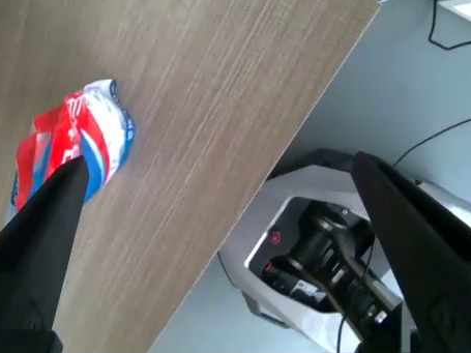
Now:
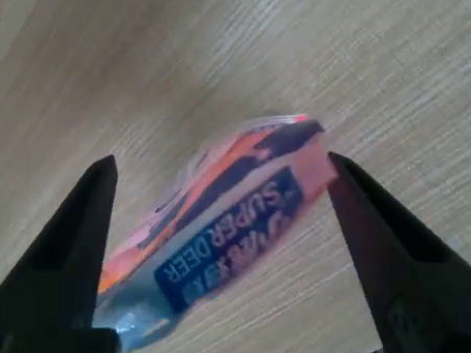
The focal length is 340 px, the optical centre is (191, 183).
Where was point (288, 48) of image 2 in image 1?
[87, 30]
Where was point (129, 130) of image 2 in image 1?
[14, 129]
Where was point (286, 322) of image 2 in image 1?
[176, 223]
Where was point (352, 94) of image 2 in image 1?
[141, 47]
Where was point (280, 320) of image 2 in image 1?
[172, 223]
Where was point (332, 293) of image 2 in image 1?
[194, 189]
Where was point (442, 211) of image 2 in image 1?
[231, 105]
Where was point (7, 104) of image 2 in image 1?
out of view
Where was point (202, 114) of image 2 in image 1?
[55, 98]
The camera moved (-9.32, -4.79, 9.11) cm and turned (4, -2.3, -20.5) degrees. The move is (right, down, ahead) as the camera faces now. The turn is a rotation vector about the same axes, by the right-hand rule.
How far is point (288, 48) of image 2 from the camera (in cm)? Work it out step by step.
Same point in image 1: (87, 30)
Lens distortion: small
Corrected for the turn = (87, 30) rotated by (-4, 2.3, 20.5) degrees = (158, 35)
Disparity in x = 158 - 288 = -130 px
Pixels from centre = 158 - 191 = -33 px
Depth = (focal length * move right - pixels from centre * move ahead) / disparity = (340 * (-9.32) - (-33) * 9.11) / (-130) = (-3168.8 - (-300.63)) / (-130) = -2868.17 / (-130) = 22.1 cm
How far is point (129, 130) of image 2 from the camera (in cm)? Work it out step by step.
Same point in image 1: (14, 129)
Lens distortion: small
Corrected for the turn = (14, 129) rotated by (-4, 2.3, 20.5) degrees = (58, 99)
Disparity in x = 58 - 129 = -71 px
Pixels from centre = 58 - 191 = -133 px
Depth = (focal length * move right - pixels from centre * move ahead) / disparity = (340 * (-9.32) - (-133) * 9.11) / (-71) = (-3168.8 - (-1211.63)) / (-71) = -1957.17 / (-71) = 27.6 cm
